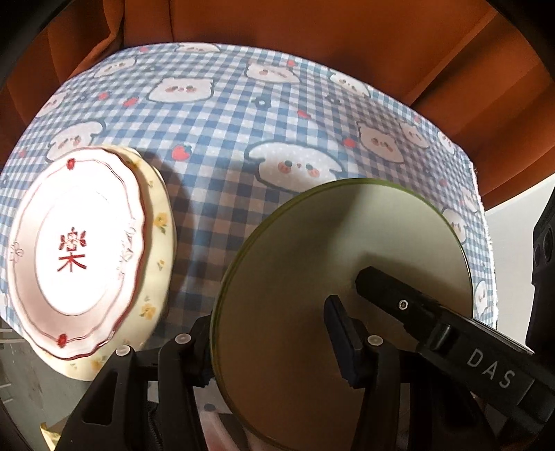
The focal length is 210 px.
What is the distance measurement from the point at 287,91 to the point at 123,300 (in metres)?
0.354

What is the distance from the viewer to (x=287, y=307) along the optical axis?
10.3 centimetres

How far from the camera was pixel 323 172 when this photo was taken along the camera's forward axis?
0.815 ft

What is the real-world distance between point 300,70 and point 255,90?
0.499 feet

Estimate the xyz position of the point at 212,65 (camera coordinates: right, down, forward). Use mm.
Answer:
(-119, -314, 267)

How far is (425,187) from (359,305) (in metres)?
0.324

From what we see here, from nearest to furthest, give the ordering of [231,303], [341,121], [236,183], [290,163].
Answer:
[231,303], [236,183], [290,163], [341,121]

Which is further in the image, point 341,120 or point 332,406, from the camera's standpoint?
point 341,120

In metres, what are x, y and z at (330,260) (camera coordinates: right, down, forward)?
(0.028, 0.009, 0.115)

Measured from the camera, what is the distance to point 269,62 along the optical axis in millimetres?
309

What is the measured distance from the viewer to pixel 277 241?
0.087m

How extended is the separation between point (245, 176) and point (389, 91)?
45.3 centimetres

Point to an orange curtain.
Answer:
(312,35)

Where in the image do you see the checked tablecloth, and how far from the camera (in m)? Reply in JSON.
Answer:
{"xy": [243, 121], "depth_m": 0.239}

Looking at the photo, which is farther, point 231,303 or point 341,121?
point 341,121

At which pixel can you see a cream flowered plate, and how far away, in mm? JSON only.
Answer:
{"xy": [160, 250], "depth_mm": 131}

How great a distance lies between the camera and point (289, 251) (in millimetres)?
96

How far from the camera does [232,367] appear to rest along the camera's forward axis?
69 millimetres

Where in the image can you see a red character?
(80,257)

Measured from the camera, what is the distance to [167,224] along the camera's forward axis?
0.138 m

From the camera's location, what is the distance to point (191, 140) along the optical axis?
21.1cm
